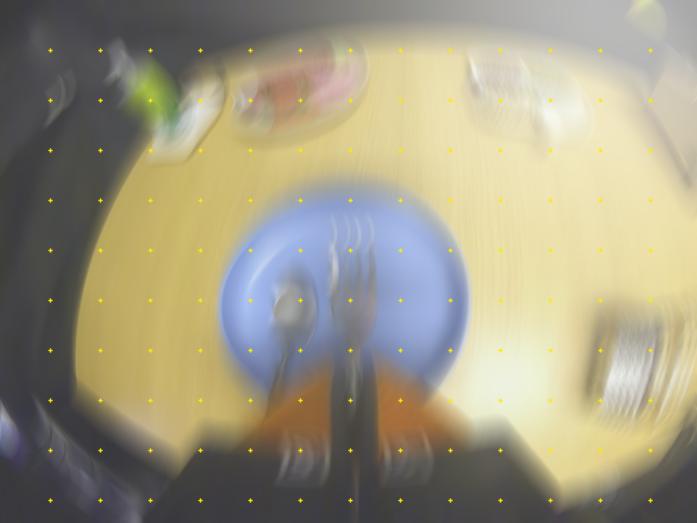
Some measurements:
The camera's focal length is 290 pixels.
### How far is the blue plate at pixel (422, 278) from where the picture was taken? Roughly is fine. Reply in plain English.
The camera sees the blue plate at pixel (422, 278) at a depth of 23 cm.

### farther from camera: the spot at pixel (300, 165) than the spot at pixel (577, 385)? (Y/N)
Y

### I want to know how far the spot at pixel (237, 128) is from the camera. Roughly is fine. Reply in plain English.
From the look of it, the spot at pixel (237, 128) is 37 cm from the camera.

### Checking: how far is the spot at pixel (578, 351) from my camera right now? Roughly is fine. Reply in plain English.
Looking through the camera, the spot at pixel (578, 351) is about 18 cm away.

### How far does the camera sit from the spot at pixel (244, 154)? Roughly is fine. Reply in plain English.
The spot at pixel (244, 154) lies at roughly 35 cm from the camera.

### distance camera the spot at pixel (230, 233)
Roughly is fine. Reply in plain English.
The distance from the camera to the spot at pixel (230, 233) is 30 cm.

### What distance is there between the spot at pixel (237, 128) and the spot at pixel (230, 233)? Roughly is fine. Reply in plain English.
In the real scene, the spot at pixel (237, 128) and the spot at pixel (230, 233) are separated by 21 cm, point to point.

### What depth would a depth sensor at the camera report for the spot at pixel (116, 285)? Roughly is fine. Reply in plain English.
The estimated depth of the spot at pixel (116, 285) from the camera is 33 cm.

